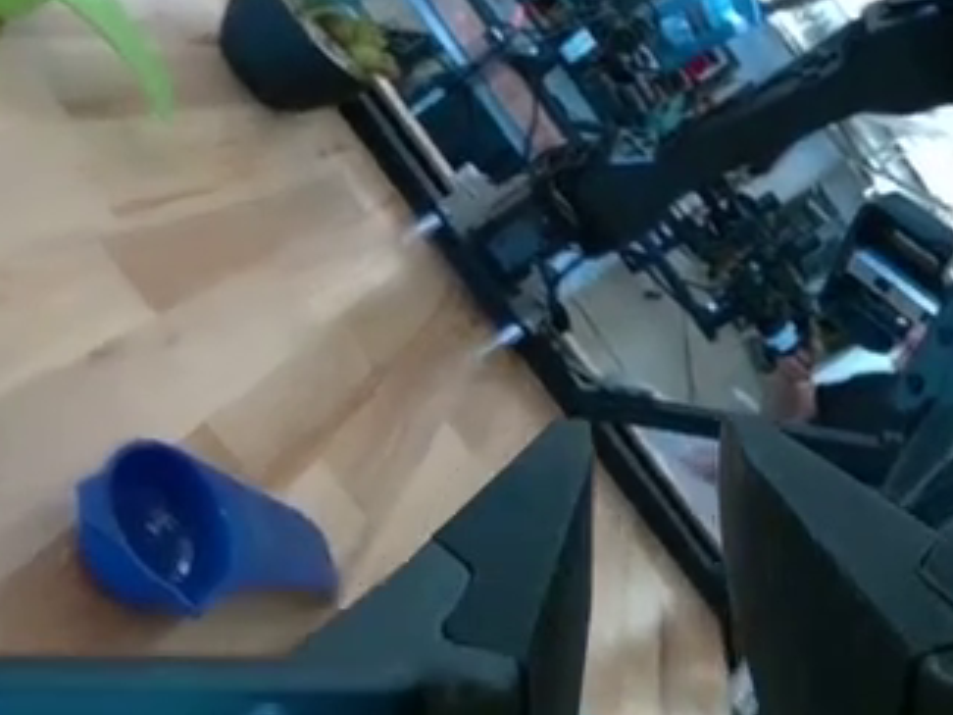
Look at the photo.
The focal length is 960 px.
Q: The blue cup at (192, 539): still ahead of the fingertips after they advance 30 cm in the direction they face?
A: no
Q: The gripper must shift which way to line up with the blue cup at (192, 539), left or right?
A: left
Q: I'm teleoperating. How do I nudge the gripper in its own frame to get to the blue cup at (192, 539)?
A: left by 13.7 cm; down by 12.4 cm; forward by 16.7 cm
